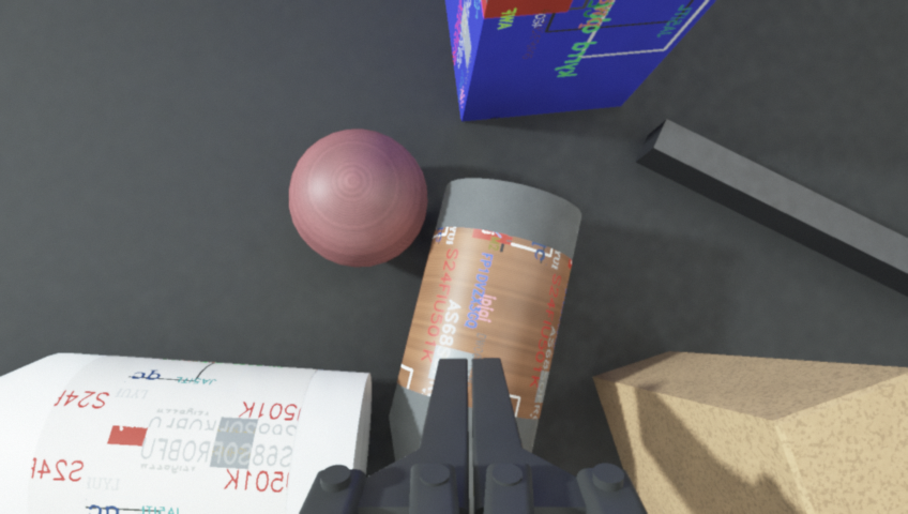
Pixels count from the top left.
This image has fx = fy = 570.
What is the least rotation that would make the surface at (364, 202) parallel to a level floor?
21 deg

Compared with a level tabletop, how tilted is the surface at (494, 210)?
18 deg

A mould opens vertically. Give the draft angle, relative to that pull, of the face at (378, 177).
68 deg

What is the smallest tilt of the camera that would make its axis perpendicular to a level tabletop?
9 deg

